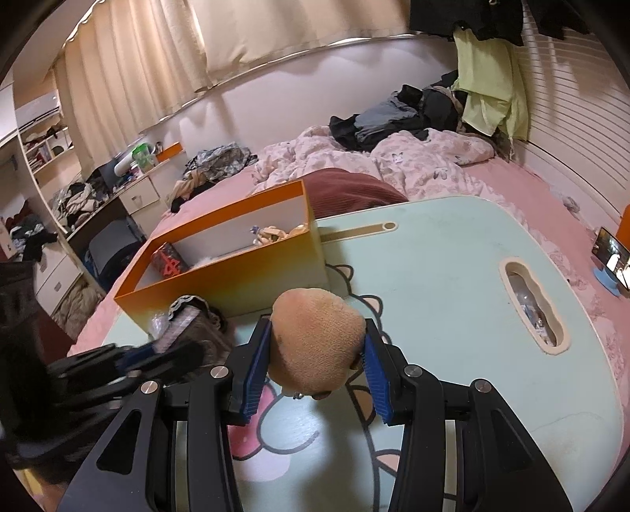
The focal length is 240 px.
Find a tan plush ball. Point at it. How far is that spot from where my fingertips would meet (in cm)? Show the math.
Where the fingertips would meet: at (315, 331), depth ≈ 12.9 cm
Tan plush ball: at (317, 339), depth ≈ 10.1 cm
Ahead = object depth − fingertip depth = 10.1 − 12.9 = -2.8 cm
Right of the fingertips ≈ 0.1 cm
Down from the fingertips ≈ -0.4 cm
Distance = √(ahead² + right² + down²) = √((-2.8)² + 0.1² + (-0.4)²) = 2.8 cm
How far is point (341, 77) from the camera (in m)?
1.015
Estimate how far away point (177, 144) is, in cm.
131.0
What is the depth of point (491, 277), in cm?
17.0
